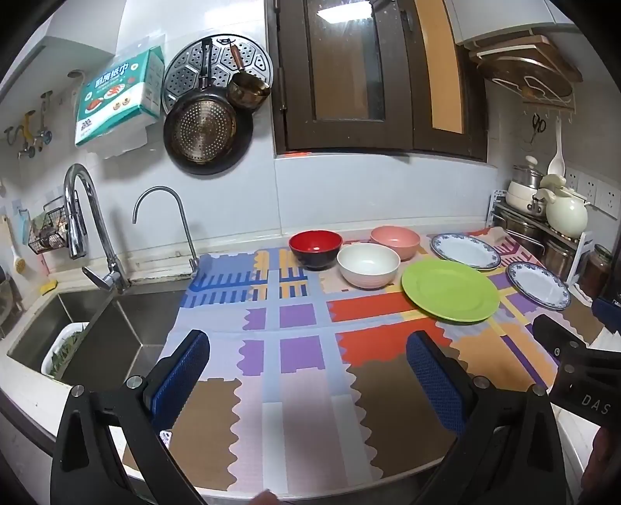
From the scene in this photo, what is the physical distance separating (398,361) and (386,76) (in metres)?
0.620

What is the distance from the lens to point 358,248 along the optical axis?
0.519 meters

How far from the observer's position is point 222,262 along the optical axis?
586 millimetres

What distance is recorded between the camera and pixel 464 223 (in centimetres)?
66.5

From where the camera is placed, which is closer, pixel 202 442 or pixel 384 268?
pixel 202 442

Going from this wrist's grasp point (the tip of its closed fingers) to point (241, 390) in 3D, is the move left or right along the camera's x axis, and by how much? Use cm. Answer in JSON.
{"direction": "left", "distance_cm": 8.8}

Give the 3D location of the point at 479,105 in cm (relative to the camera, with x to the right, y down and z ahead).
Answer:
(60.9, -56.6, 53.8)

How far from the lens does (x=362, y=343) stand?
0.343 meters

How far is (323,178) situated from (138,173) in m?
0.503

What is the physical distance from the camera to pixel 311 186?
1.906ft

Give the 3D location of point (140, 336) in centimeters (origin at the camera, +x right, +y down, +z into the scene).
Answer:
(-51.0, 22.0, 57.2)

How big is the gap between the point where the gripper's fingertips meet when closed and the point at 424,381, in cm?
7.0

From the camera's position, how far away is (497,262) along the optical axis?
0.487 m

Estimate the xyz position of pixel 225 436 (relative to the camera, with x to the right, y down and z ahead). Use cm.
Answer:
(-9.7, 20.3, 21.5)

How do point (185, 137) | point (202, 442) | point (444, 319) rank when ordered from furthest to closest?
point (185, 137) → point (444, 319) → point (202, 442)

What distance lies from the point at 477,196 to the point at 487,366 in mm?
624

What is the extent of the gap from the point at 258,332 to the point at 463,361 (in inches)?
12.99

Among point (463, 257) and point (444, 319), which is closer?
point (444, 319)

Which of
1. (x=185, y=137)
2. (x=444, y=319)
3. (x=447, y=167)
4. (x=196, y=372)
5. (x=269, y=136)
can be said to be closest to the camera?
(x=196, y=372)

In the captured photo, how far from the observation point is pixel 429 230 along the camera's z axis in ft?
2.162

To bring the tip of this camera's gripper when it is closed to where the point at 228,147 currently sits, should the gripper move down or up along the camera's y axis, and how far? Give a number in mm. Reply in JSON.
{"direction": "up", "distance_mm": 298}

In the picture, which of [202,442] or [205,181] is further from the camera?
[205,181]

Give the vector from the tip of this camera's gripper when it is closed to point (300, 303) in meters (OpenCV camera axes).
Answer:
(-0.014, 0.038, 0.312)

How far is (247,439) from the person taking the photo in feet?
0.702

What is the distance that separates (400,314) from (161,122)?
69.2 cm

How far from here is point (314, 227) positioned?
636 mm

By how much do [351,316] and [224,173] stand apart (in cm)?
44.3
